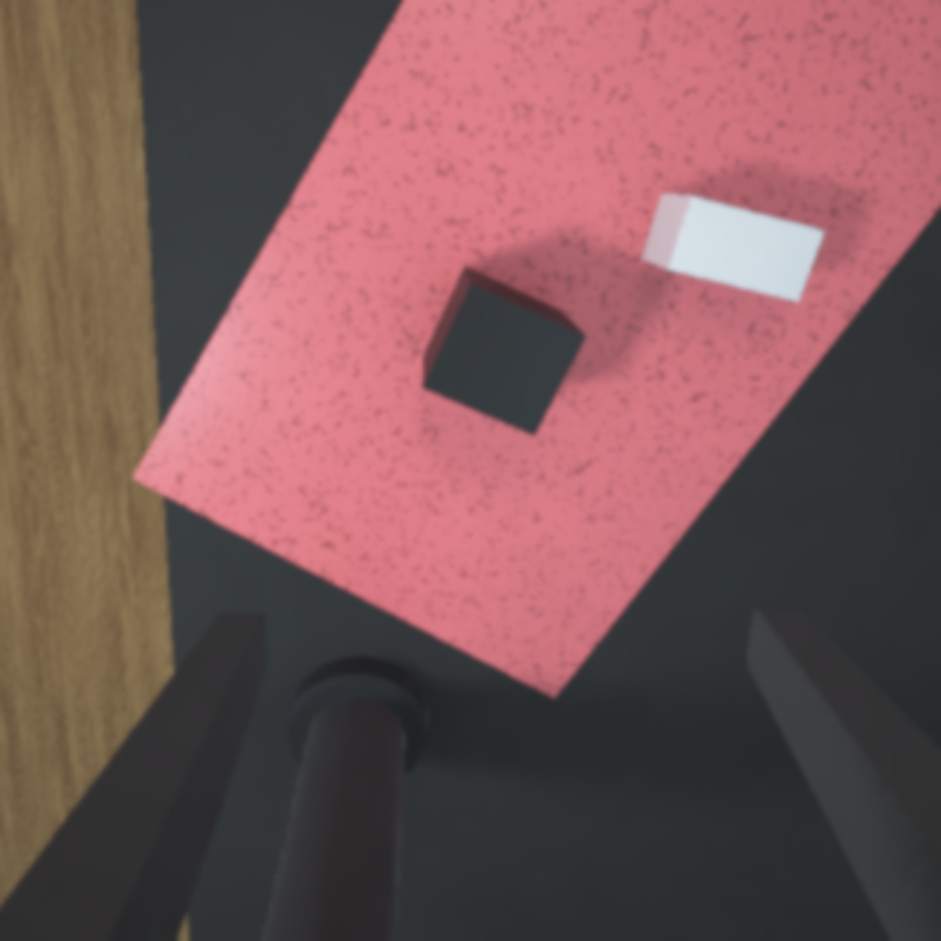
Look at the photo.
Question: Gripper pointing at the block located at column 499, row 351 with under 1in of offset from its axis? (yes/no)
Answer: yes

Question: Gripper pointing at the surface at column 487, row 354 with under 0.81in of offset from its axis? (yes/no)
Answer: yes

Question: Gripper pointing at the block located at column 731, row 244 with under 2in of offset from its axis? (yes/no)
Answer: no

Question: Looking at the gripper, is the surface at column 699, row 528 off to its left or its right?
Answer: right

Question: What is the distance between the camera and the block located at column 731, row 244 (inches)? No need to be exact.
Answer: 14in

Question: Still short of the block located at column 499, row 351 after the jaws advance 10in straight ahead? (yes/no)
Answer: no

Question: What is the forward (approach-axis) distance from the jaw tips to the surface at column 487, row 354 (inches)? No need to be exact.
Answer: 9in

